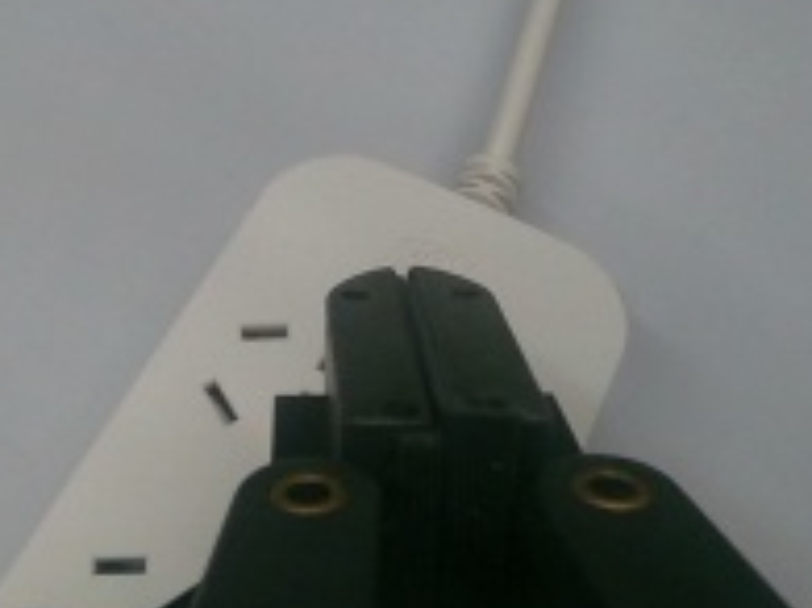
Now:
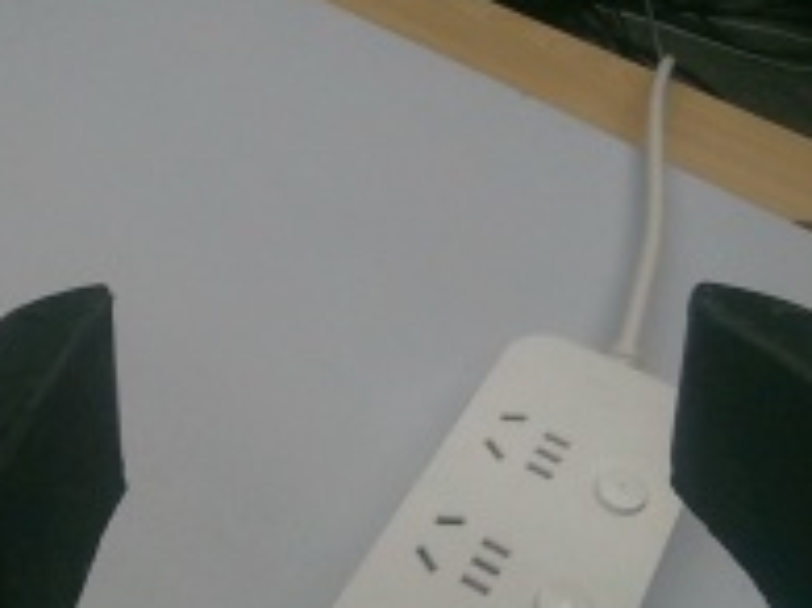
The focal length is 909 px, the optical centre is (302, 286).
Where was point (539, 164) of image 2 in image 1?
out of view
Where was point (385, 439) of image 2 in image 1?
[86, 348]
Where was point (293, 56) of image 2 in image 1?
out of view
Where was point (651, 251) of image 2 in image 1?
out of view
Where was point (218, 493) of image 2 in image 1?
out of view
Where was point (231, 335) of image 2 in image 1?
out of view
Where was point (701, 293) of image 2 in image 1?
on the gripper
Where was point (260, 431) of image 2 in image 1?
out of view
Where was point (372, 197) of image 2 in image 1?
out of view
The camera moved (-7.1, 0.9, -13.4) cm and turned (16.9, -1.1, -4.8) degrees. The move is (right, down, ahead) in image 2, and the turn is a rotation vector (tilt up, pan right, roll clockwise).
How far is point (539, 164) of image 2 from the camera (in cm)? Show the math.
Match in image 1: out of view, so can't triangulate
Depth by eye: about 41.1 cm
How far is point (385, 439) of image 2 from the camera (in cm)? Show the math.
Match in image 1: (86, 348)
Lens distortion: small
Without the rotation = (86, 348) rotated by (-16.9, 1.1, 4.8) degrees = (75, 611)
Disparity in x = 75 - 385 = -310 px
Pixels from centre = 75 - 302 = -227 px
Depth = (focal length * move right - pixels from centre * move ahead) / disparity = (909 * (-7.1) - (-227) * (-13.4)) / (-310) = (-6453.9 - 3041.8) / (-310) = -9495.7 / (-310) = 30.6 cm
